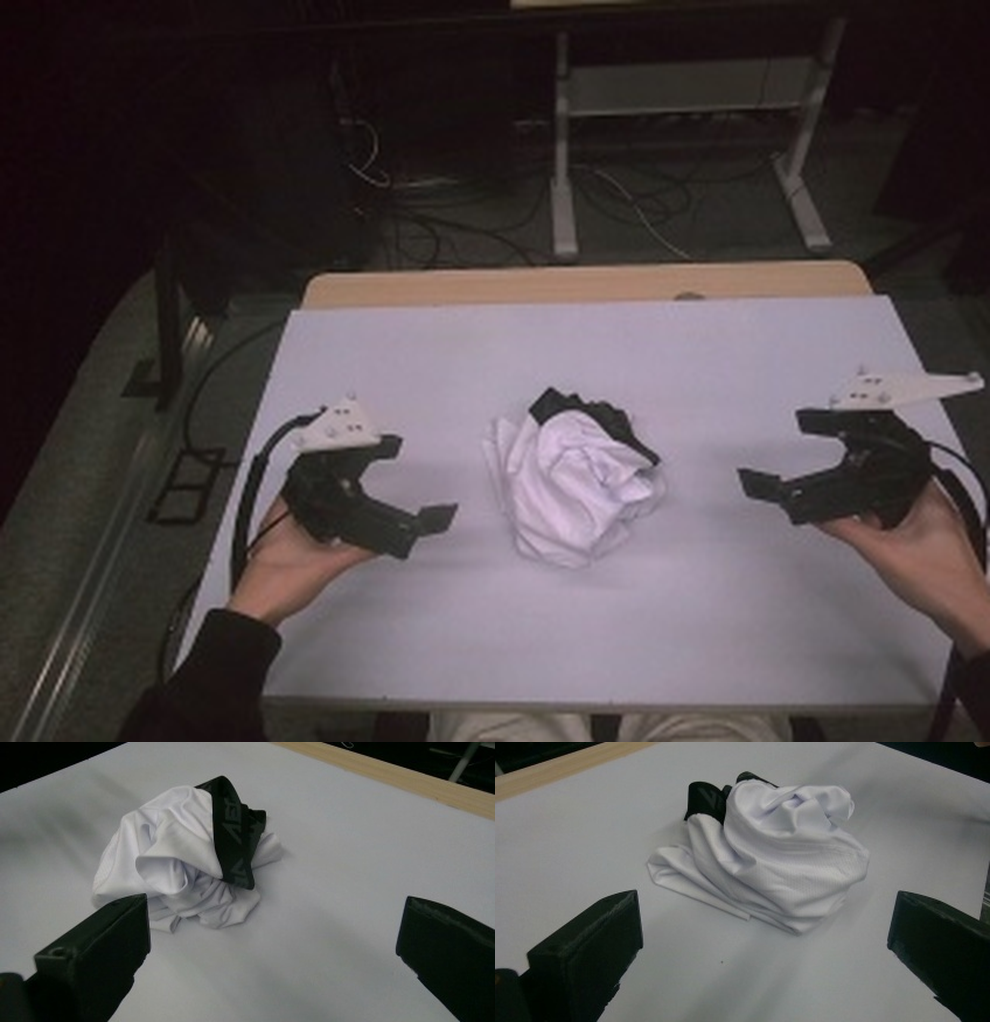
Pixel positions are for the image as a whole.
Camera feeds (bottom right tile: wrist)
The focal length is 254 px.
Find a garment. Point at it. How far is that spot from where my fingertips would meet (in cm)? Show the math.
Where the fingertips would meet: at (764, 899), depth ≈ 11.4 cm
Garment: at (775, 859), depth ≈ 21.6 cm
Ahead = object depth - fingertip depth = 21.6 - 11.4 = 10.2 cm
Right of the fingertips ≈ 1.9 cm
Down from the fingertips ≈ -2.7 cm
Total distance = √(ahead² + right² + down²) = √(10.2² + 1.9² + (-2.7)²) = 10.7 cm
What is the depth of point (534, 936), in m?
0.210
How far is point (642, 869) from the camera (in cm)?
26.2
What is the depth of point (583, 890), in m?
0.240
